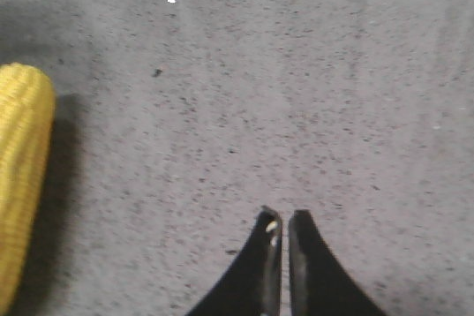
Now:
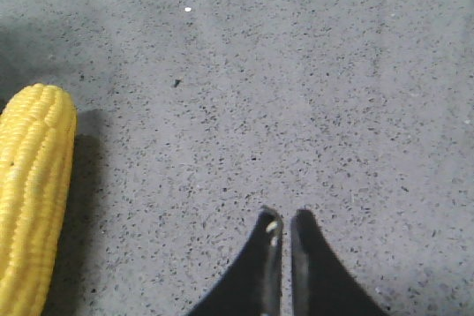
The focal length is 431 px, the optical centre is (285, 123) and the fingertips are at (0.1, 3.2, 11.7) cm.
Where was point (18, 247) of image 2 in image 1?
out of view
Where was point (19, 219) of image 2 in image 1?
out of view
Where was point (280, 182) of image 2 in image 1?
[256, 175]
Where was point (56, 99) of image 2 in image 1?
[35, 80]
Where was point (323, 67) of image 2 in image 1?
[303, 67]
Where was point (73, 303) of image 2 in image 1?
[46, 285]
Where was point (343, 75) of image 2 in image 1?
[322, 76]
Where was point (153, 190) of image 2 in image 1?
[129, 177]
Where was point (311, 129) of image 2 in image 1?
[288, 126]
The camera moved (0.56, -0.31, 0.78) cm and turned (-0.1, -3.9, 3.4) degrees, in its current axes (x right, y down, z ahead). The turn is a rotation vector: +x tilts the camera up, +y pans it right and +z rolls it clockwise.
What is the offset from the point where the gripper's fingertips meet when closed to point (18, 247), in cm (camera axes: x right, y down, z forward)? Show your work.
Same point in image 1: out of view, so can't triangulate
Depth ~ 20.4 cm
Right of the camera ~ -12.5 cm
Down from the camera ~ 5.8 cm
From the fingertips = (right, down, depth) - fingertips = (-12.5, 5.8, 20.4) - (0.1, 3.2, 11.7) = (-12.6, 2.6, 8.7) cm
Between the fingers? no
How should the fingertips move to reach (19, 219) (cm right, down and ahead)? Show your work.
Same point in image 1: out of view, so can't triangulate
Depth ~ 21.2 cm
Right of the camera ~ -12.9 cm
Down from the camera ~ 4.7 cm
From the fingertips = (right, down, depth) - fingertips = (-12.9, 4.7, 21.2) - (0.1, 3.2, 11.7) = (-13.0, 1.5, 9.5) cm
Between the fingers? no
